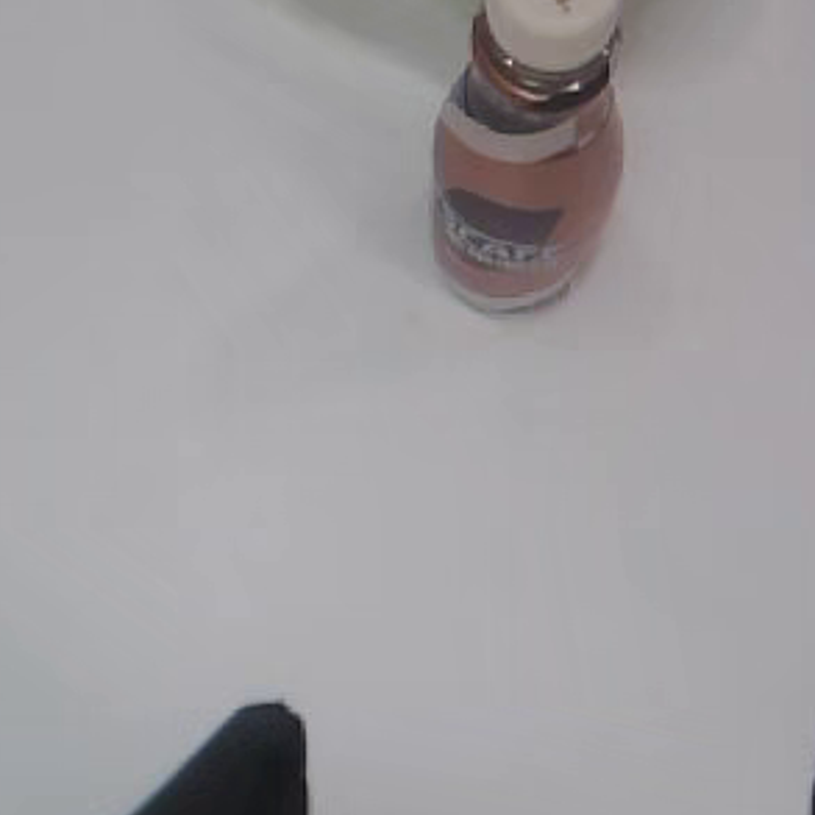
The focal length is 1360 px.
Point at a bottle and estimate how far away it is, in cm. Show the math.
Pixel: (529, 123)
Opposite edges: (438, 115), (618, 115)
Size in the image = 618 - 438 = 180 px
Actual size ≈ 5.1 cm
Depth = focal length · actual size / size in the image = 1360 · 5.1 / 180 = 38.5 cm
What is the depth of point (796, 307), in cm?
48.0
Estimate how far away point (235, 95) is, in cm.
48.3
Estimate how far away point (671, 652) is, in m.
0.449
